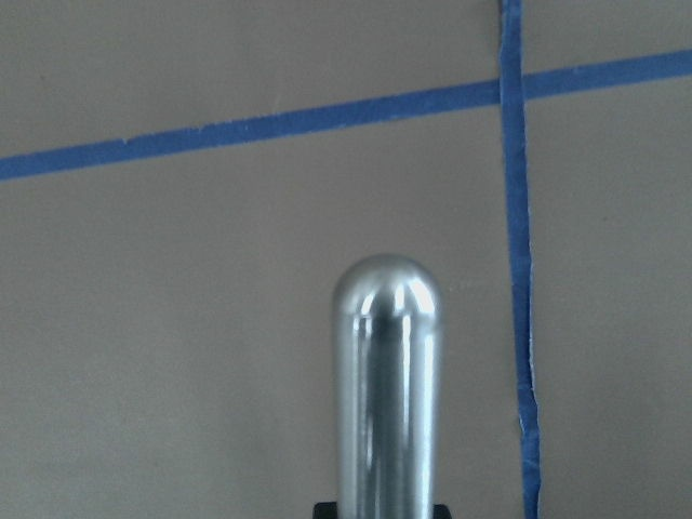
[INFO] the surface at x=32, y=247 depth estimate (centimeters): 25.9
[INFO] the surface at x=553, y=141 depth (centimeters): 23.0
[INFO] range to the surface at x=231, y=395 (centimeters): 27.1
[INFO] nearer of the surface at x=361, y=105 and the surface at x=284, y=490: surface at x=361, y=105
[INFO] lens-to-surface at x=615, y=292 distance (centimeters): 24.5
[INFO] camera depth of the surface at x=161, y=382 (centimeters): 27.3
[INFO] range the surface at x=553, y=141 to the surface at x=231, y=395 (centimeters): 20.6
